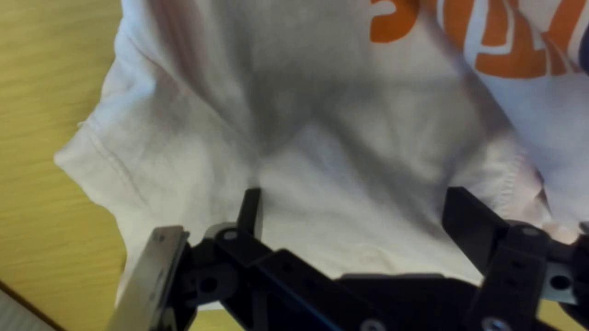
camera proximity the surface at (552, 196) vs the surface at (372, 282) - The surface at (372, 282)
camera proximity the t-shirt at (313, 220) vs the surface at (545, 295) - The surface at (545, 295)
camera proximity the surface at (53, 39) vs the surface at (69, 180) - The surface at (53, 39)
